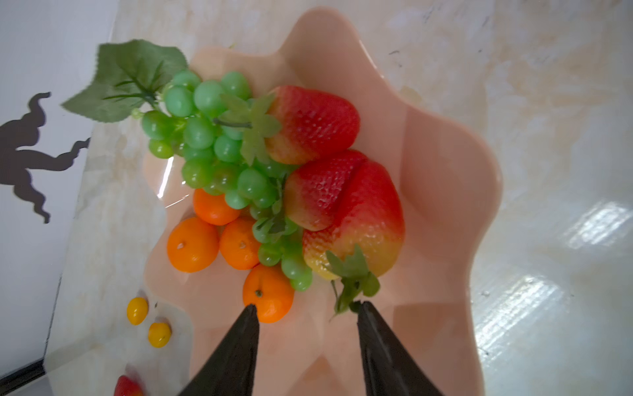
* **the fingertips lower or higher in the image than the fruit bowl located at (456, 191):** lower
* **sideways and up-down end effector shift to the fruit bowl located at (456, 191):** 6.3 centimeters to the right, 4.5 centimeters up
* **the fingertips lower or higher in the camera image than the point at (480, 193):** lower
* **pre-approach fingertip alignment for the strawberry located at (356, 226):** 2.4 centimeters to the right, 2.2 centimeters up
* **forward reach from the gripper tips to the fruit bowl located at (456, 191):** 2.3 centimeters
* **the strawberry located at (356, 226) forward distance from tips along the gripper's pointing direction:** 3.2 centimeters
